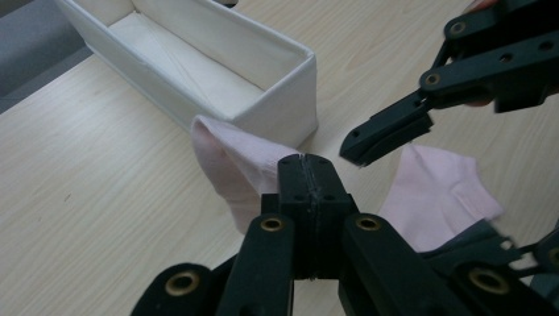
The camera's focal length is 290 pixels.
**Question:** From this vantage point, how far off is the table at (96, 183)?
A) 12.7 in
B) 25.9 in
C) 6.2 in
**Answer:** A) 12.7 in

**Question:** From this vantage point, how far off is the spot at pixel (343, 204)?
A) 3.0 in
B) 1.6 in
**Answer:** A) 3.0 in

**Question:** From this vantage point, how far off is the spot at pixel (121, 125)?
A) 14.4 in
B) 28.8 in
**Answer:** A) 14.4 in

**Question:** From this vantage point, how far off is the spot at pixel (315, 16)?
A) 10.9 in
B) 17.2 in
C) 6.9 in
D) 4.4 in
**Answer:** B) 17.2 in

**Question:** From this vantage point, how far off is the spot at pixel (236, 149)?
A) 3.6 in
B) 5.7 in
**Answer:** B) 5.7 in

